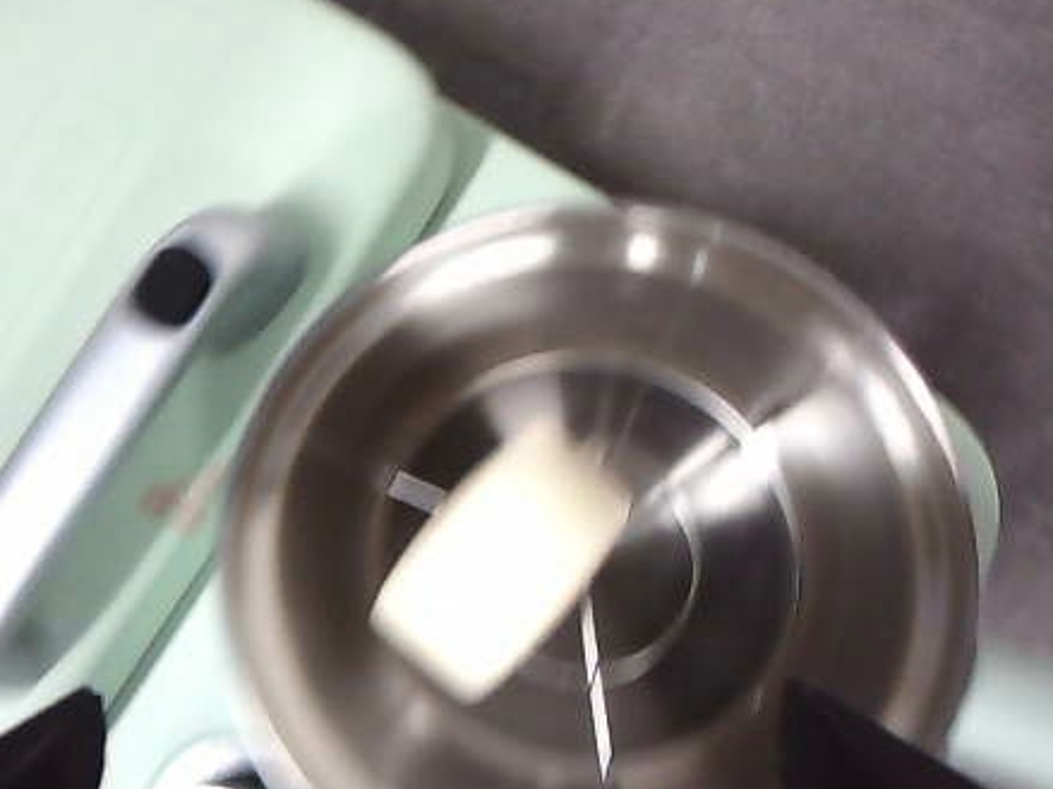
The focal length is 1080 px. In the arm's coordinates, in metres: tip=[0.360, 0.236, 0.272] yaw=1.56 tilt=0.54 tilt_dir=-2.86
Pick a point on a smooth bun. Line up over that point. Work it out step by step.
Smooth bun: at (500, 555)
Going straight down, the gripper lands at: (536, 668)
Error right in the picture: about -0.005 m
Error up in the picture: about 0.025 m
Picture right, in the arm's axes = (cos(yaw), sin(yaw)) = (cos(1.56), sin(1.56)) = (0.011, 1.000)
Picture up, in the arm's axes = (-sin(yaw), cos(yaw)) = (-1.000, 0.011)
Move = error right * picture right + error up * picture up = -0.005 * (0.011, 1.000) + 0.025 * (-1.000, 0.011) = (-0.025, -0.005) m
Goal = tip + move = (0.360, 0.236) + (-0.025, -0.005) = (0.335, 0.231) m
Distance to move = sqrt((-0.025)^2 + (-0.005)^2) = 0.025 m
Lined up before the move (within 0.02 m)? 0.025 >= 0.02, so no
